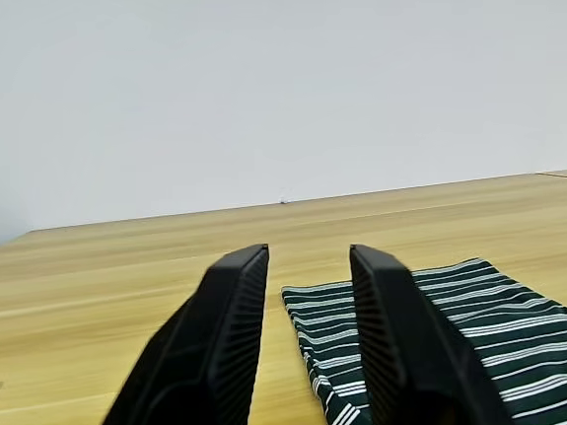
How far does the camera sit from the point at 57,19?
0.660 meters

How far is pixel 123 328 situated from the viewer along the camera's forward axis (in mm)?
345

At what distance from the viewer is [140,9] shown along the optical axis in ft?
2.195

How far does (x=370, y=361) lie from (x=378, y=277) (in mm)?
19

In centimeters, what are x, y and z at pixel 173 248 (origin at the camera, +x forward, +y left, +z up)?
(56.5, 20.5, -6.9)

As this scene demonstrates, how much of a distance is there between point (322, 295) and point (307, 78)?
1.861 feet

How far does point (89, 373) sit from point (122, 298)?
0.135 meters

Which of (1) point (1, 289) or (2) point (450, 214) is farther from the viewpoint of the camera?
(2) point (450, 214)

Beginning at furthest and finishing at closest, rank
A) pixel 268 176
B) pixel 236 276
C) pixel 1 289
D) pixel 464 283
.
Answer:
pixel 268 176 → pixel 1 289 → pixel 464 283 → pixel 236 276

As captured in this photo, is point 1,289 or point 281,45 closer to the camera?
point 1,289

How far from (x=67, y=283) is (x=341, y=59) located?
0.720 meters

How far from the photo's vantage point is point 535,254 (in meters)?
0.412

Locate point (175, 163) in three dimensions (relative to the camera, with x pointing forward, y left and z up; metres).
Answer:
(0.772, 0.272, 0.123)

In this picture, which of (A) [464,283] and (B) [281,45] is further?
(B) [281,45]

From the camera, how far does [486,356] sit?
0.233 meters

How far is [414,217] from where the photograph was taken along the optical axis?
62.3 centimetres

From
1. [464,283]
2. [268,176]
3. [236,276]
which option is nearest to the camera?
[236,276]

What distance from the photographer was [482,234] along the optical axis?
503 mm

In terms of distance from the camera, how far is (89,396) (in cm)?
25.7

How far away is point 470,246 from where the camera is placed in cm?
46.3

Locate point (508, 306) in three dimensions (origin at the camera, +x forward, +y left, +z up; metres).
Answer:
(0.298, -0.235, -0.098)

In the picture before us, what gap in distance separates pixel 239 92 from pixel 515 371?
720 millimetres

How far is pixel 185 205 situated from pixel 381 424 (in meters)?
0.796
